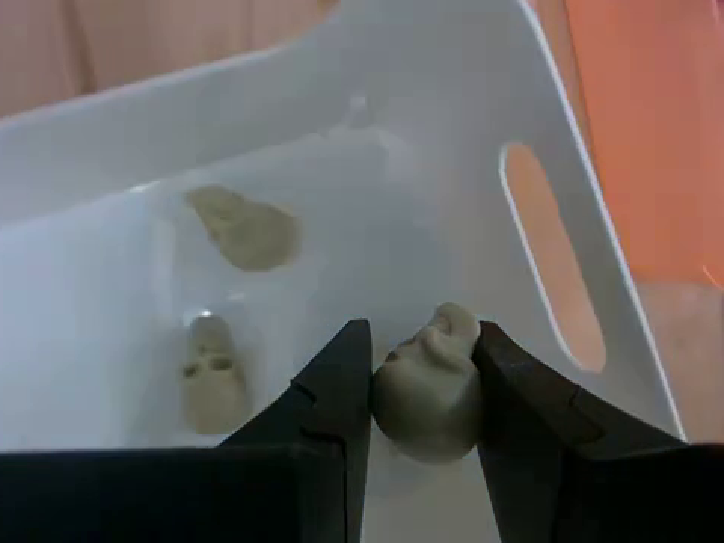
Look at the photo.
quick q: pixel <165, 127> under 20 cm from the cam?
yes
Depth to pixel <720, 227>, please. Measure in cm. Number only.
18.6
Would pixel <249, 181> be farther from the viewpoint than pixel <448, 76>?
yes
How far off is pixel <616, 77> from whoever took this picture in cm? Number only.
18.4
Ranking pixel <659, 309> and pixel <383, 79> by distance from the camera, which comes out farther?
pixel <659, 309>
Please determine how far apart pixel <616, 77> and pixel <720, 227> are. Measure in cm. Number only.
7.2
